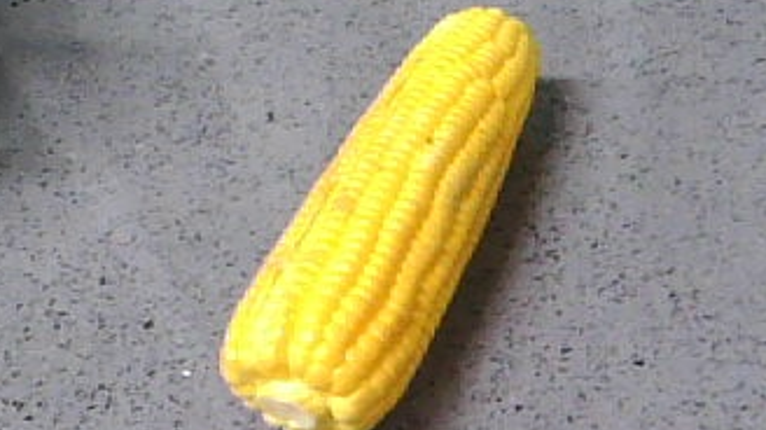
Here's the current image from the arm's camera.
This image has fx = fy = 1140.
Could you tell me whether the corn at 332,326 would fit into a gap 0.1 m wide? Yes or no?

yes

